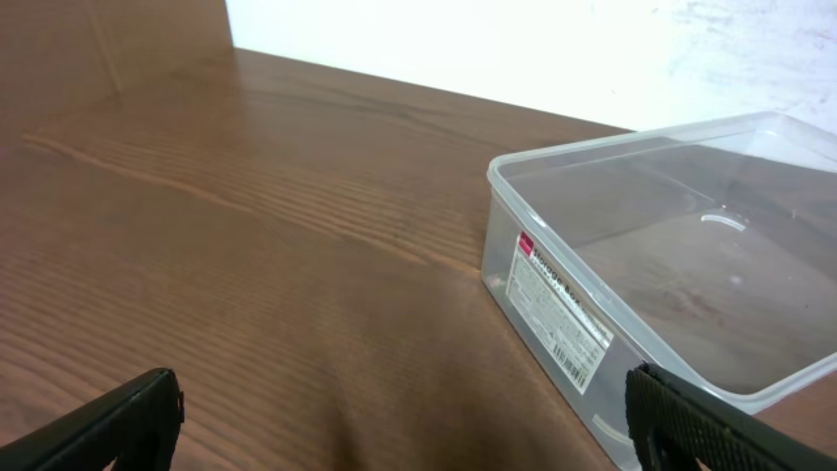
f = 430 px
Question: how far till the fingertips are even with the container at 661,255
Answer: 0.255 metres

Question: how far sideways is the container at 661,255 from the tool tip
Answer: Right by 0.210 metres

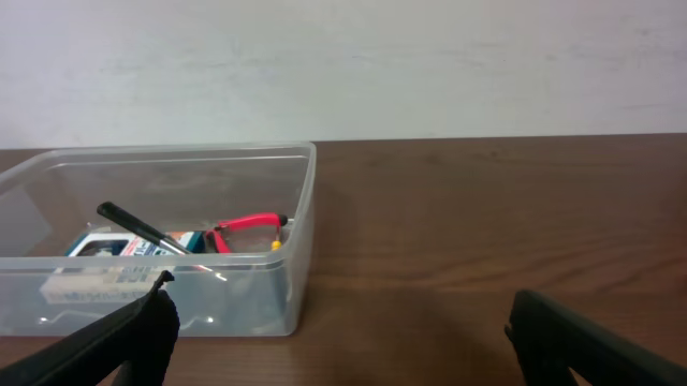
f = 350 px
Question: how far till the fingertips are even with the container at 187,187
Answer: 0.301 metres

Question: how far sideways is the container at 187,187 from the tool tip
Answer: Left by 0.182 metres

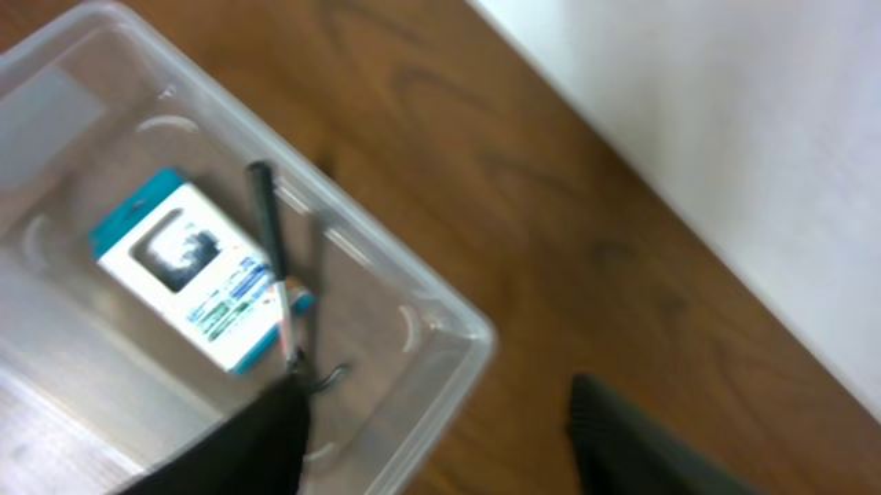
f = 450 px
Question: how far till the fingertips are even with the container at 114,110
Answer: 0.275 metres

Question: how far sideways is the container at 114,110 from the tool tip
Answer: Left by 0.246 metres

